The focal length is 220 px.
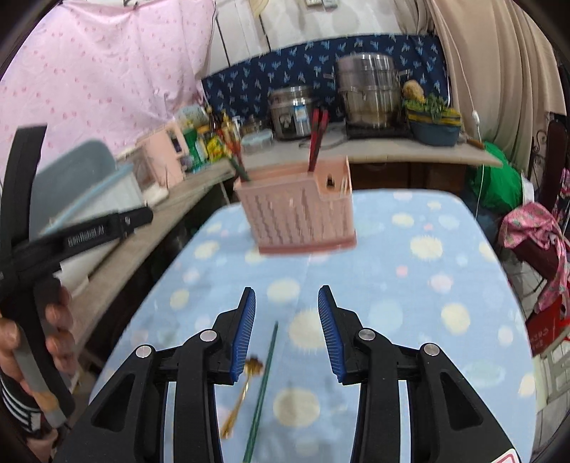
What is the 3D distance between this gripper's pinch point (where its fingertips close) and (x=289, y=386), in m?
0.161

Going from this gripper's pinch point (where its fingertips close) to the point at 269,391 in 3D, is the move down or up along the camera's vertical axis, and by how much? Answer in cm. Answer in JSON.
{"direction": "down", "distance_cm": 14.4}

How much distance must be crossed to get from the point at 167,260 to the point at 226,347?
29.81 inches

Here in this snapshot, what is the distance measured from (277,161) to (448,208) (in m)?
0.579

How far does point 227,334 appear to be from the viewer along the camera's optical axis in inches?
3.19

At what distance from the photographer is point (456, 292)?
243 mm

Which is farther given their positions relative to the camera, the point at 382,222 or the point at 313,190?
the point at 382,222

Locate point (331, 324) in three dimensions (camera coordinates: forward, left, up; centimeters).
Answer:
(9.0, -2.0, -3.8)

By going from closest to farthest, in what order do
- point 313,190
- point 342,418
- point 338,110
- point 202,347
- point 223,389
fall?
point 202,347 < point 342,418 < point 223,389 < point 313,190 < point 338,110

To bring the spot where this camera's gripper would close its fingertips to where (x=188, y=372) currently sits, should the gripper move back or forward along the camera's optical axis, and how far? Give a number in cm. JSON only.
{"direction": "back", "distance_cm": 7.2}

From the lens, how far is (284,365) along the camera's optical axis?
0.241m

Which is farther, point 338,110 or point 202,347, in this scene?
point 338,110

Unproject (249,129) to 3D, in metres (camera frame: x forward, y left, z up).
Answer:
(1.100, 0.202, 0.608)

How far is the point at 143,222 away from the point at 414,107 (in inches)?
34.29

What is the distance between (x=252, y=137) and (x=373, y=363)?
3.405 ft

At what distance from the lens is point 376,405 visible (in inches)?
1.75

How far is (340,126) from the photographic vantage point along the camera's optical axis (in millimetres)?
1071

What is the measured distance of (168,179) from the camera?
29.42 inches

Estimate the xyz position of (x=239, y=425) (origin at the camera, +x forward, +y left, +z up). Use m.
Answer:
(0.183, 0.054, -0.215)

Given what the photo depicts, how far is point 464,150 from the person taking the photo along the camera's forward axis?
59.7cm

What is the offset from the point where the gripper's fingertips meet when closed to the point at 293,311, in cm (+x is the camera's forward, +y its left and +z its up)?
(17.5, -0.8, -6.7)

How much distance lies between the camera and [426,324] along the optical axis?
226 mm

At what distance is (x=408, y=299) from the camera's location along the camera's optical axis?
0.264m

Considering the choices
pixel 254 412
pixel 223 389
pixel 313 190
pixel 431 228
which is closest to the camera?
pixel 254 412

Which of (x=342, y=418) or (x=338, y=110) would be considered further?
(x=338, y=110)

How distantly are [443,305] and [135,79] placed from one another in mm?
1277

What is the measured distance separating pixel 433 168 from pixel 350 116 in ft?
1.336
